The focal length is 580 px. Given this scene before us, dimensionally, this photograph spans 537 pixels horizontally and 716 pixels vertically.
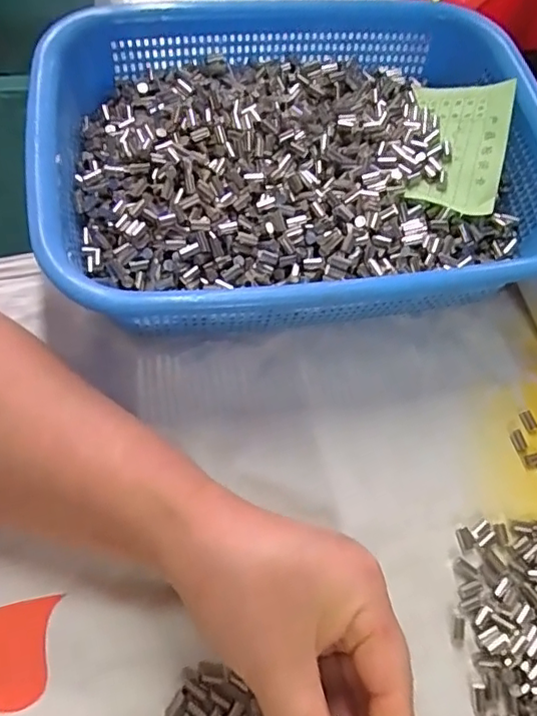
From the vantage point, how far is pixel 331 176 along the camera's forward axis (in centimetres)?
32.4

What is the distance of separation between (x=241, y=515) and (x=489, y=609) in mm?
139

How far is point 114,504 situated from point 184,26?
0.286 m

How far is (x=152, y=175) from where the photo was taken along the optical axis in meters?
0.314

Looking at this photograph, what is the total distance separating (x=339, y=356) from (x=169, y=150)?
14.8cm

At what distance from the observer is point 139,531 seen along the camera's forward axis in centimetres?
23.2

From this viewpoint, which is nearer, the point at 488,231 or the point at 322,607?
the point at 322,607

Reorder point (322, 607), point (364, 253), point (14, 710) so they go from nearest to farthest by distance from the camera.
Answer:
1. point (322, 607)
2. point (14, 710)
3. point (364, 253)

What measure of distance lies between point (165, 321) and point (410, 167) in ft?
0.556

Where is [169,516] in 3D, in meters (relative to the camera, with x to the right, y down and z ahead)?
(-0.038, 0.061, 0.227)

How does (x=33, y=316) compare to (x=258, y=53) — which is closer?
(x=33, y=316)

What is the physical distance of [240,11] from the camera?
1.117ft

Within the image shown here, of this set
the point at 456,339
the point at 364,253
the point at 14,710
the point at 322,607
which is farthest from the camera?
the point at 456,339

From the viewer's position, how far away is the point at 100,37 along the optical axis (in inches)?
12.98

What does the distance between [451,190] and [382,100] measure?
0.079m

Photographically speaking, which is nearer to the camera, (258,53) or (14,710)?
(14,710)

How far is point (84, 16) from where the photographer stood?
32.2 centimetres

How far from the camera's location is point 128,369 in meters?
0.315

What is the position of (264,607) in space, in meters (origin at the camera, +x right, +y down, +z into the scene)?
(-0.001, 0.090, 0.213)

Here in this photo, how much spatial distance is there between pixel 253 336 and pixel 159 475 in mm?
115

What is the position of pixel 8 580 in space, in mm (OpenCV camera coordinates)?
(-117, 100, 265)

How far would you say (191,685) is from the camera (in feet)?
0.843

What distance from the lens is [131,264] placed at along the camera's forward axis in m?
0.300
